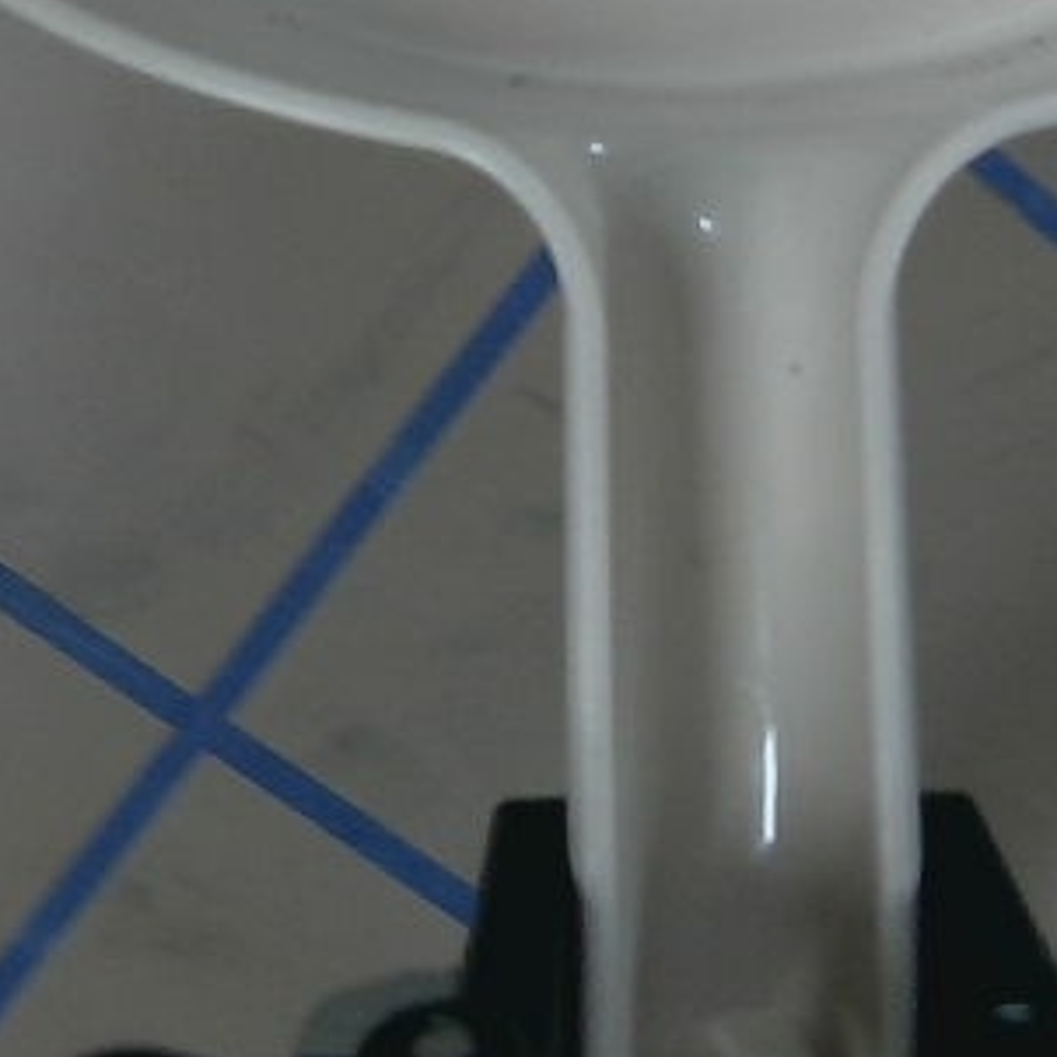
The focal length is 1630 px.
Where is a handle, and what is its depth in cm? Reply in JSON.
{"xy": [743, 810], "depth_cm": 13.9}
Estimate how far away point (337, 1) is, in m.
0.199
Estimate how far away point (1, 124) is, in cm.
39.3
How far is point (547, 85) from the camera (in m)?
0.198
